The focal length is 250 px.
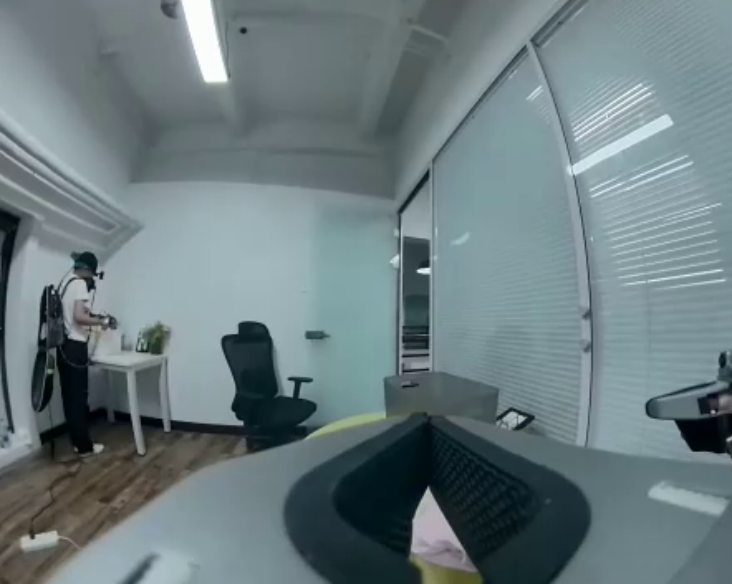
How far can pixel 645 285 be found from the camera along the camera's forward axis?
0.38 m

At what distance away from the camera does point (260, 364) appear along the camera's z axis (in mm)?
2164

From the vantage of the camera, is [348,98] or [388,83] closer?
[388,83]

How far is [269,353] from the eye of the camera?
2281 millimetres

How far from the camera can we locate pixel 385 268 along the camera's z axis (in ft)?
8.56

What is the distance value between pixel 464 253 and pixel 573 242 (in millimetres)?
694

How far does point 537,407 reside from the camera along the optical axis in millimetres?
703

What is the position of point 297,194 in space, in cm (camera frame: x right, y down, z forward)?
(-74.5, -101.9, 258.4)

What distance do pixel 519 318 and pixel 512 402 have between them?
1.151 ft

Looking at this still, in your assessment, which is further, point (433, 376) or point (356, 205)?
point (356, 205)

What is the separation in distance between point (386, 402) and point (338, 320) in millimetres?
1703

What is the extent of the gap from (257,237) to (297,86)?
5.433 feet

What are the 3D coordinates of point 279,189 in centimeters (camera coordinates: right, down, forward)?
(-94.1, -107.0, 256.7)

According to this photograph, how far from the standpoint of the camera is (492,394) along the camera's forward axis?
61.6cm

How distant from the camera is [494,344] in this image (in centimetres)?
98.7

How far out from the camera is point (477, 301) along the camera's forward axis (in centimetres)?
113.7

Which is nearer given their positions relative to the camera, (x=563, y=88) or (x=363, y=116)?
(x=563, y=88)

